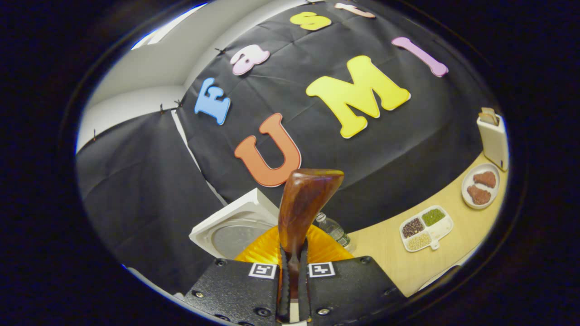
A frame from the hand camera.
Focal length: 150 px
Operator: In this picture, how far from the camera is the lid located at 235,228? [cm]
Robot: 22.5 centimeters
Operator: In this picture, how far from the camera is pixel 277,98? [cm]
Robot: 58.9 centimeters
Operator: In this picture, how far from the camera is the spoon located at 303,203? [cm]
Robot: 7.9 centimeters
Operator: In this picture, how far from the camera is pixel 239,95? [cm]
Robot: 65.3 centimeters
